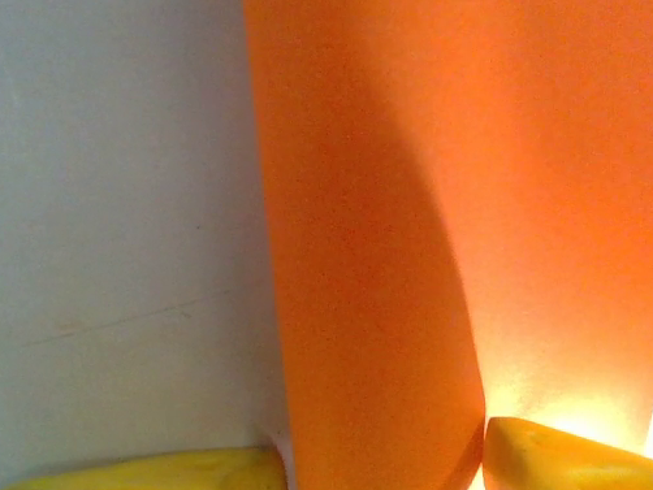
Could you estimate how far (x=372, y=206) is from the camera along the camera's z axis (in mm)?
71

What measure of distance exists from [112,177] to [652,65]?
0.271 feet

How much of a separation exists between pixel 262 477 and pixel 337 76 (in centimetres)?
6.1

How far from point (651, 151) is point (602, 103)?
0.052ft

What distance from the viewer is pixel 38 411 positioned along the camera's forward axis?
71mm

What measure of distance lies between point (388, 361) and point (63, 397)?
0.047 meters

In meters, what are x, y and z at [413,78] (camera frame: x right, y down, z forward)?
(0.011, -0.022, 0.067)

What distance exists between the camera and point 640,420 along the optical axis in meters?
0.116

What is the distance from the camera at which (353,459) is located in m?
0.085

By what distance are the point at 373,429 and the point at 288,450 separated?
0.050ft

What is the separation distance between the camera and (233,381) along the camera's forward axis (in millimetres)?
79

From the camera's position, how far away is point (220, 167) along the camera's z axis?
67 mm

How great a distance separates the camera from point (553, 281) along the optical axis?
89mm

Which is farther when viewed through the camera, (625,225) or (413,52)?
(625,225)

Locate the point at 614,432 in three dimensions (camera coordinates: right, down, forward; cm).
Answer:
(6.6, 4.3, 11.4)

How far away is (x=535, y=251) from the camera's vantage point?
0.277ft

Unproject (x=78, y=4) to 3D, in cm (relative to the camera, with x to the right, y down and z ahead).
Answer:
(-2.7, -2.6, 5.6)

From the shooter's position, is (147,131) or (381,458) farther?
(381,458)

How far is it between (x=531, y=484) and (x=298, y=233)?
48 millimetres

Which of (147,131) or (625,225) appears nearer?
(147,131)

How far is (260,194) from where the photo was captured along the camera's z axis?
0.229ft
